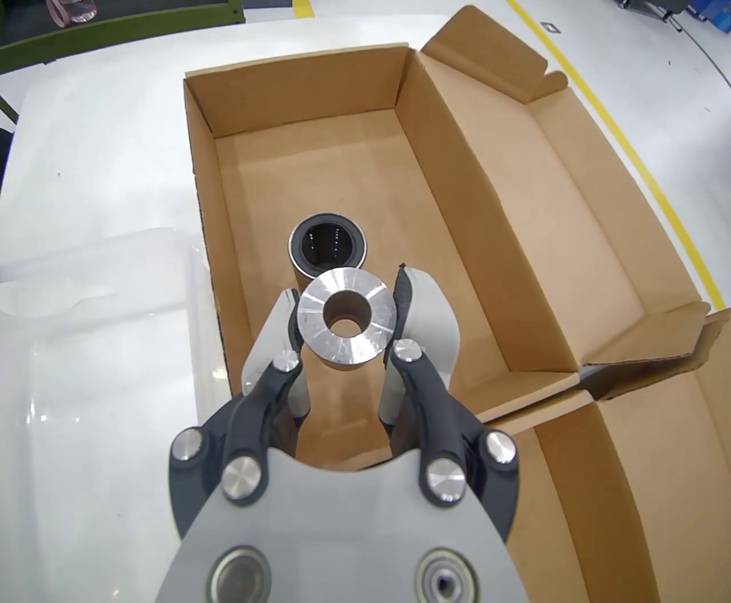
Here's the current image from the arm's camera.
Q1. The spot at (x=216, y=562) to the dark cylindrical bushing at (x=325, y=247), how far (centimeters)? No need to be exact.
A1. approximately 17cm

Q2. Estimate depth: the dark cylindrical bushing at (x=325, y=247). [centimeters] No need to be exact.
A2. approximately 20cm

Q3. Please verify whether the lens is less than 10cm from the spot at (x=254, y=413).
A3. yes

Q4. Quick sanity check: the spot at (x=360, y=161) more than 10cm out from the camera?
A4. yes

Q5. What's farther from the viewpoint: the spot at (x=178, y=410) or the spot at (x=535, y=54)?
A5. the spot at (x=535, y=54)

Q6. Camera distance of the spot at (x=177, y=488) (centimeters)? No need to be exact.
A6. approximately 6cm

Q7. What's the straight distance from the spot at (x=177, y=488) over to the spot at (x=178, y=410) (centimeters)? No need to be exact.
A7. approximately 18cm

